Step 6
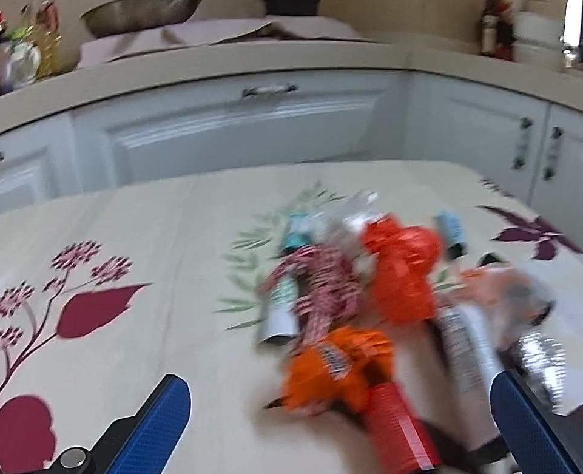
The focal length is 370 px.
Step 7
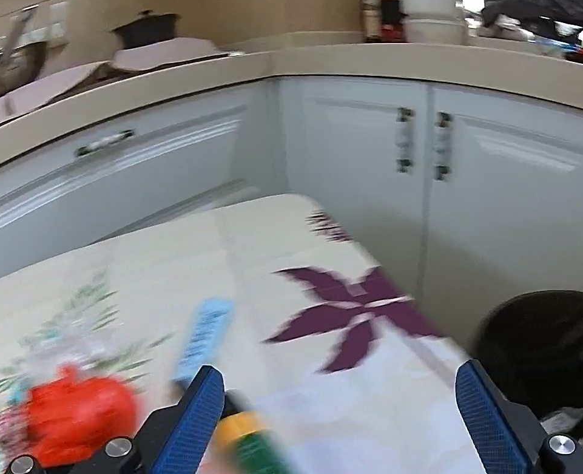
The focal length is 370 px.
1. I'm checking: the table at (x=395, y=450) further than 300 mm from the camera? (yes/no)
no
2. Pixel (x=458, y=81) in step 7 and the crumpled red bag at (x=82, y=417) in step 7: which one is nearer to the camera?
The crumpled red bag at (x=82, y=417) in step 7 is closer.
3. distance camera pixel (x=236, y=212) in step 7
Approximately 429 mm.
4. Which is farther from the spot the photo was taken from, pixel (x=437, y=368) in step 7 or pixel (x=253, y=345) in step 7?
That's pixel (x=253, y=345) in step 7.
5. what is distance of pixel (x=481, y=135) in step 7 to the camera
I'd estimate 517 mm.
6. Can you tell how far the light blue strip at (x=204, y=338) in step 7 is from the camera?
Looks like 232 mm.
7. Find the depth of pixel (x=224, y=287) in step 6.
Pixel (x=224, y=287) in step 6 sits about 277 mm away.
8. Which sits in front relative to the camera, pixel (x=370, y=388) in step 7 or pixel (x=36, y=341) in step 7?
Pixel (x=370, y=388) in step 7 is closer.
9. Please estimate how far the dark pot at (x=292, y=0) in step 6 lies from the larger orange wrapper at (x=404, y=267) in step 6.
~994 mm
